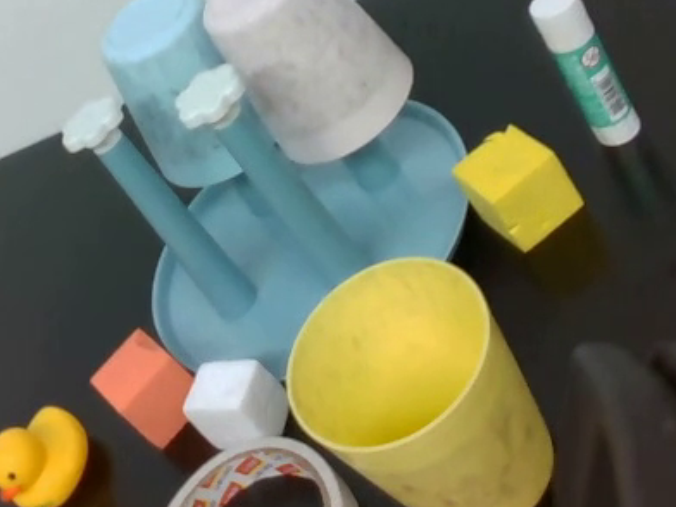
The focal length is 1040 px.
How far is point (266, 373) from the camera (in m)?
0.419
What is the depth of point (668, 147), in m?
0.416
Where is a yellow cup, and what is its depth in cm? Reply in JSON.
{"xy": [423, 395], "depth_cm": 35.8}
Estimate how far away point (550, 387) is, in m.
0.373
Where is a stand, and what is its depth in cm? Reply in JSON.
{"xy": [250, 269], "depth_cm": 49.5}
